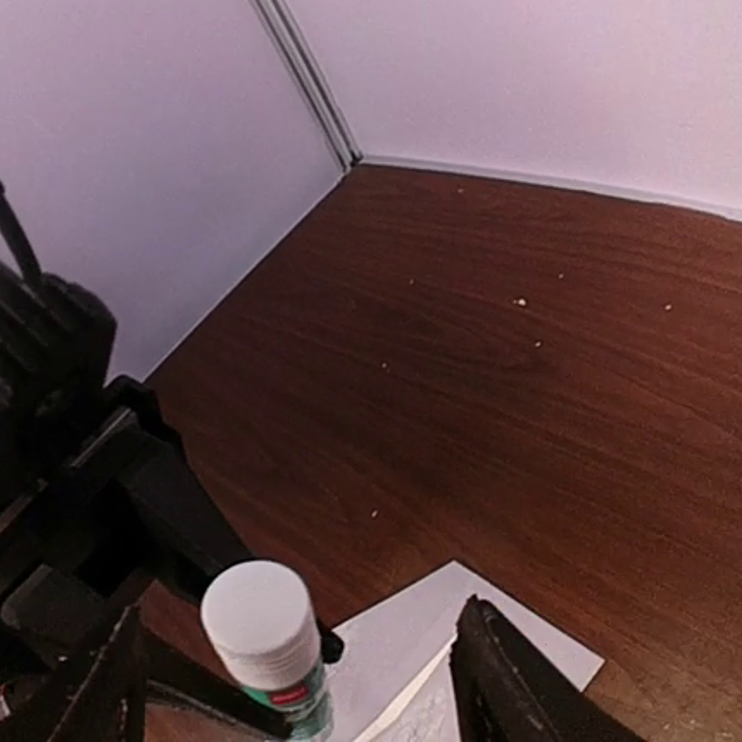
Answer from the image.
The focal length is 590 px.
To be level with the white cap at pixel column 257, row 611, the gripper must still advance 1.7 cm.
